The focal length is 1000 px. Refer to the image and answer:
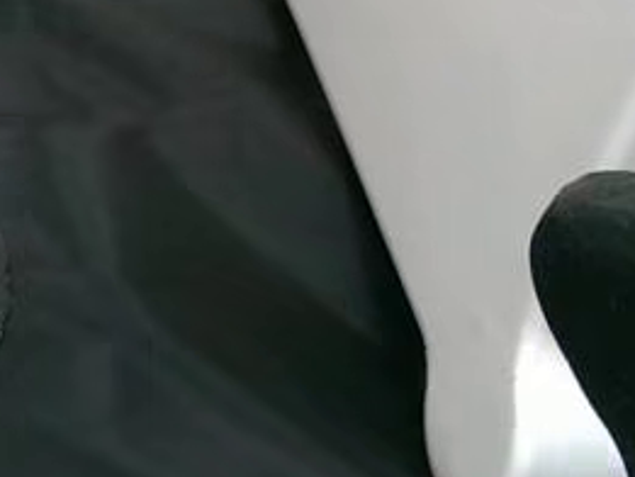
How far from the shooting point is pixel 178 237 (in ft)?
1.14

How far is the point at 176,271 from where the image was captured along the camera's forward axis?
331mm

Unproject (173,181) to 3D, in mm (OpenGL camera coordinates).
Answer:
(-55, 22, -374)

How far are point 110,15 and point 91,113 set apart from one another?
8.7cm

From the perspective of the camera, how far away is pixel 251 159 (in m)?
0.40

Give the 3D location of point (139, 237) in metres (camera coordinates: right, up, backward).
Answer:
(-0.062, 0.000, -0.341)

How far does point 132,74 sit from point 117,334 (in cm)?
16.7

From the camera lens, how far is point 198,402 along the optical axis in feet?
0.94

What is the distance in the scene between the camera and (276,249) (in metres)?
0.35

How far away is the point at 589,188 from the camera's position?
9.9cm

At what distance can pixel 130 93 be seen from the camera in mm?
418

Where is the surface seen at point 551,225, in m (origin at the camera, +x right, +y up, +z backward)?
(0.023, 0.001, -0.101)

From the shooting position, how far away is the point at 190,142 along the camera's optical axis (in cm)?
39.9

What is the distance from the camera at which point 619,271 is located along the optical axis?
9.1cm
